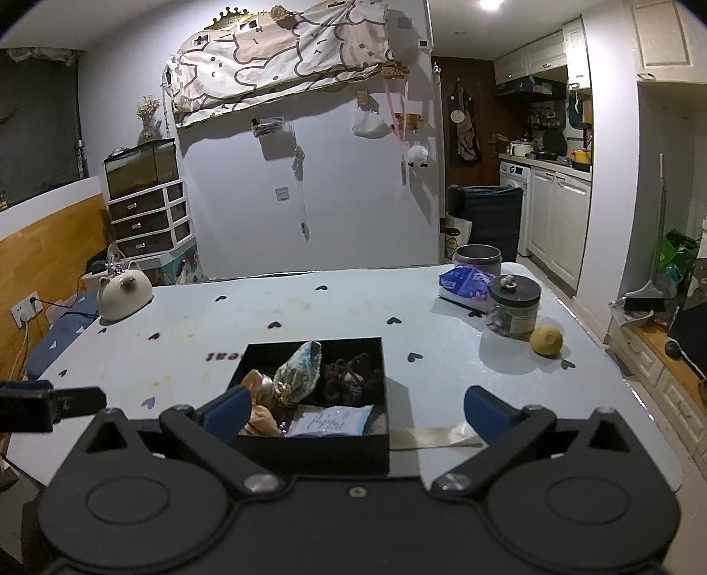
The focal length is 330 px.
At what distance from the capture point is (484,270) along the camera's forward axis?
0.691m

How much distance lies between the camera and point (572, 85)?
144.6 centimetres

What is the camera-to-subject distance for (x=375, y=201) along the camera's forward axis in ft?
4.432

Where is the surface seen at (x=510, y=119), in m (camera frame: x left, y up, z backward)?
(-1.590, 1.995, -2.823)

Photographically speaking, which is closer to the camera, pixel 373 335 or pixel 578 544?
pixel 578 544

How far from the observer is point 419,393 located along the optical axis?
44.7cm

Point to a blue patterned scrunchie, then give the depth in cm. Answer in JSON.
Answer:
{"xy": [298, 374], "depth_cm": 38.2}

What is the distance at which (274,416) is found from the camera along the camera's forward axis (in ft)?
1.250

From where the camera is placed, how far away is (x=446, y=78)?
106.79 inches

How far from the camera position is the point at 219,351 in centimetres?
57.5

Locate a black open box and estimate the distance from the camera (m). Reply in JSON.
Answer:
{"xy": [309, 451], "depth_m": 0.318}

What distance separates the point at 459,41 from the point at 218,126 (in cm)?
231.4

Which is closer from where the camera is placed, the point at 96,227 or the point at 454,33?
the point at 96,227

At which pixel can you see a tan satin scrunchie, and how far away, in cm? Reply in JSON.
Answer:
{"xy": [261, 416], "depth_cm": 34.4}

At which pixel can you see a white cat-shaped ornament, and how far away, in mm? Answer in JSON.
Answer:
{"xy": [124, 294], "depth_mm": 710}

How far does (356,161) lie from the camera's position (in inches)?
49.96

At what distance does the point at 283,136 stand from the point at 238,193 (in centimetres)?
32.6

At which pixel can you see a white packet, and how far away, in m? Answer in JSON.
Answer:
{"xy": [329, 420], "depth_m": 0.353}

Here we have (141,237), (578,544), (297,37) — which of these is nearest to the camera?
(578,544)

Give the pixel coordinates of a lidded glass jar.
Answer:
[513, 305]

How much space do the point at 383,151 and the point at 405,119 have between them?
0.546 ft

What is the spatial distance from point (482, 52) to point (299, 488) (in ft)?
11.676

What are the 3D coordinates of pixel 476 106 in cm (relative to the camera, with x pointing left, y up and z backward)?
(-121.3, 209.3, -282.9)
